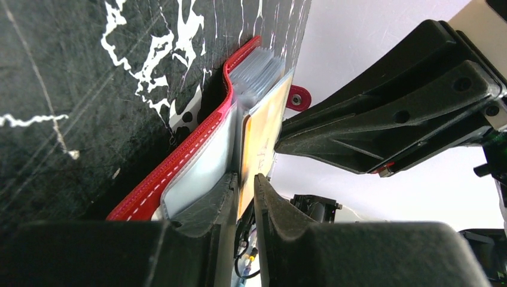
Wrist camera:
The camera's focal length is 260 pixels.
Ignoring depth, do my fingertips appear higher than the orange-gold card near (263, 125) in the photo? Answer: no
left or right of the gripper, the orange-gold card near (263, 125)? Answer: right
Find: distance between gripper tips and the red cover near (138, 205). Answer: 8.3 centimetres
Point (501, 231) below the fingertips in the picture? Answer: yes
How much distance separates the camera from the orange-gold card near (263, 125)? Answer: 14.4 centimetres
